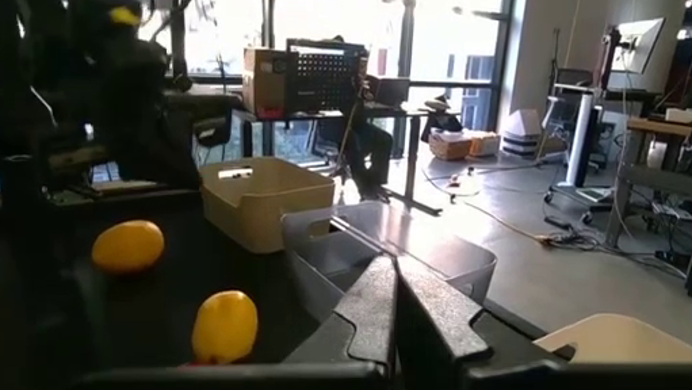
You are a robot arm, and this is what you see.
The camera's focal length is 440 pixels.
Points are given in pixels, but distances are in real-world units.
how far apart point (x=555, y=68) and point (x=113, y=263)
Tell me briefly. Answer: Straight-line distance, point (x=555, y=68) to point (x=113, y=263): 4.9 metres.
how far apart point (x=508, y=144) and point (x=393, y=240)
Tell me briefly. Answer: Straight-line distance, point (x=508, y=144) to point (x=393, y=240): 4.7 metres.
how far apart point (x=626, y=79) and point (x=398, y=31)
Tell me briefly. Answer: Straight-line distance, point (x=626, y=79) to point (x=398, y=31): 1.9 metres.
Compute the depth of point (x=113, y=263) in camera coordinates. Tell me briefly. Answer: Point (x=113, y=263) sits 0.5 metres from the camera.
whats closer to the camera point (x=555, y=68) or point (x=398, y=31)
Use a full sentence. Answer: The nearer to the camera, of point (x=555, y=68) and point (x=398, y=31), is point (x=398, y=31).
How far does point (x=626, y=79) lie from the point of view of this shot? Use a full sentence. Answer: The distance from the camera to point (x=626, y=79) comes out to 3.5 metres.
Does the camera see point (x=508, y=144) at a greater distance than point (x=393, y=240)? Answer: Yep.
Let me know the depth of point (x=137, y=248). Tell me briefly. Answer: The z-distance from the camera to point (x=137, y=248) is 0.5 metres.
